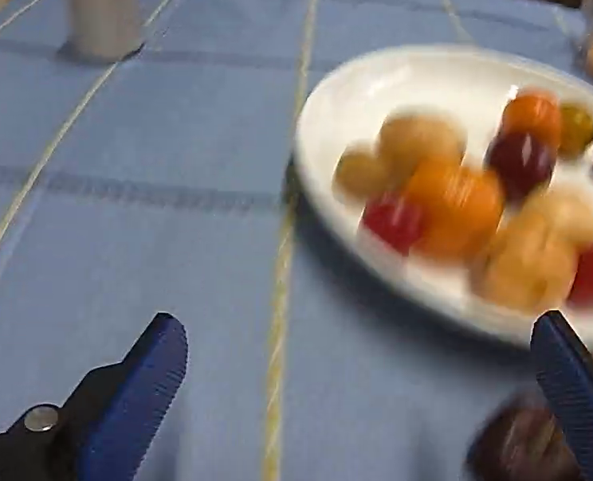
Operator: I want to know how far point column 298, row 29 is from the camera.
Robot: Roughly 17 in from the viewpoint.
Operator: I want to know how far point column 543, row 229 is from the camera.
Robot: Roughly 8 in from the viewpoint.
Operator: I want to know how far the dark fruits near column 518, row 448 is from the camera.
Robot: Roughly 6 in from the viewpoint.
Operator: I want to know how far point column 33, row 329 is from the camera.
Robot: Roughly 8 in from the viewpoint.
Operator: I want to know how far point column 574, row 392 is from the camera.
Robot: Roughly 3 in from the viewpoint.
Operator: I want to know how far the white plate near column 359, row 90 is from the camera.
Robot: Roughly 12 in from the viewpoint.
